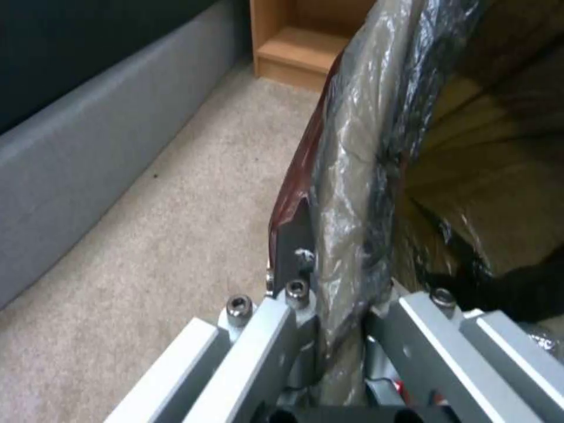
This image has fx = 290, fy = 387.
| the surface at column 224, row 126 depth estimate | 0.779 meters |
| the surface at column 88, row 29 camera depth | 0.483 meters |
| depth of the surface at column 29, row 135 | 0.440 meters |
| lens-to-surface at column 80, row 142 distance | 0.506 meters |
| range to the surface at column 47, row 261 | 0.523 meters |
